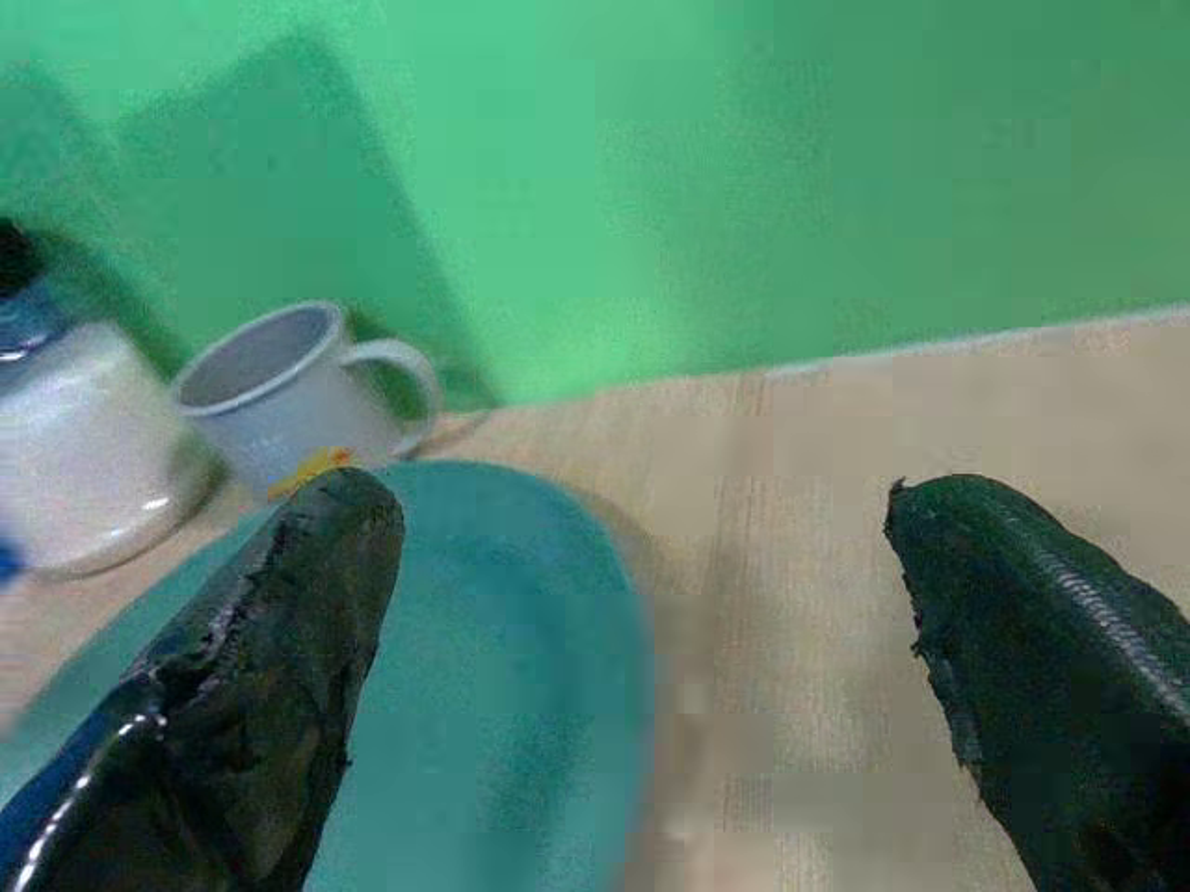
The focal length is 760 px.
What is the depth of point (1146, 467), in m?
0.244
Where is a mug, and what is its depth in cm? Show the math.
Pixel: (279, 391)
Edge pixels: (198, 429), (420, 355)
Size in pixels = sqrt((420 - 198)**2 + (429 - 355)**2) = 234 px
Physical size ~ 10.1 cm
Distance = focal length * physical size / size in pixels = 760 * 10.1 / 234 = 32.8 cm
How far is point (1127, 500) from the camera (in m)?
0.236
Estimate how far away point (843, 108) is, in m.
0.269
